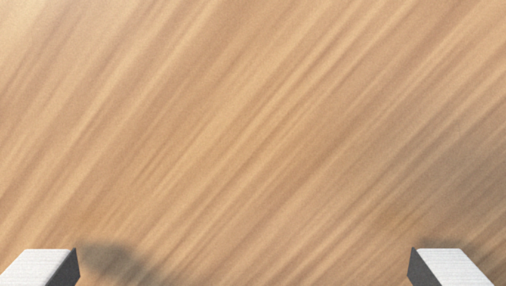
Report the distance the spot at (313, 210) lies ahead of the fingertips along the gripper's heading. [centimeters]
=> 1.1
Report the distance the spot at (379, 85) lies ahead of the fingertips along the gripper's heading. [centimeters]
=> 1.1
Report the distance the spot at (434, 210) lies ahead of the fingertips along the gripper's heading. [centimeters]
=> 1.1
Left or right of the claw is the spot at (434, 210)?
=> right
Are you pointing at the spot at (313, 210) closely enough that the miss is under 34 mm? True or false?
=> true
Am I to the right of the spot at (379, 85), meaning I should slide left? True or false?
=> false
